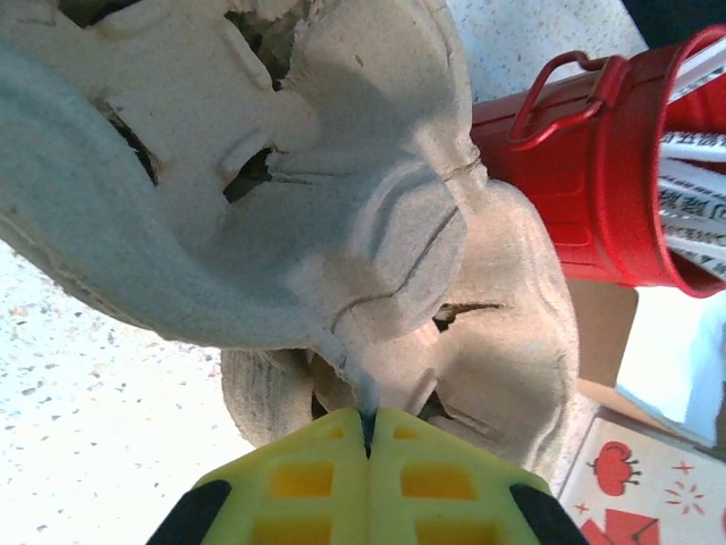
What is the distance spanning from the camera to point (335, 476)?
0.213ft

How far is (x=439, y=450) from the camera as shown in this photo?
72 millimetres

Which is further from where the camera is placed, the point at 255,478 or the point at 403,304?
the point at 403,304

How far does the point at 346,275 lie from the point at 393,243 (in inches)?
0.48

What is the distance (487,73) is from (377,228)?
19.7cm

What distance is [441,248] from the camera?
10.5 centimetres

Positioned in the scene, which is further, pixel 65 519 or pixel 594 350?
pixel 594 350

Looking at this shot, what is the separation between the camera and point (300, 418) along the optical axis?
10.4 centimetres

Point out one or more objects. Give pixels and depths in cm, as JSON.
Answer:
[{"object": "pulp cup carrier", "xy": [376, 227], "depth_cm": 9.4}]

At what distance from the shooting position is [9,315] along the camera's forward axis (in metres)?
0.142

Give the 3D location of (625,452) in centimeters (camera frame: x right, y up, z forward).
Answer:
(18.8, -12.9, 31.3)

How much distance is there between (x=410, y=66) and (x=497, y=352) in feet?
0.297

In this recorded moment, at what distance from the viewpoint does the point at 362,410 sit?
0.089 meters

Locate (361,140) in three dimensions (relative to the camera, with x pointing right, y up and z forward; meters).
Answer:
(0.000, 0.033, 0.112)

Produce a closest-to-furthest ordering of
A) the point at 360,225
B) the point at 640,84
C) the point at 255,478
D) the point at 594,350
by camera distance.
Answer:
the point at 255,478 → the point at 360,225 → the point at 640,84 → the point at 594,350

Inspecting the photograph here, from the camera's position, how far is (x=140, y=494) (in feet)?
0.550

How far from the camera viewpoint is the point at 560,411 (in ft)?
0.446

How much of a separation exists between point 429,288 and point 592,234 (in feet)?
0.277
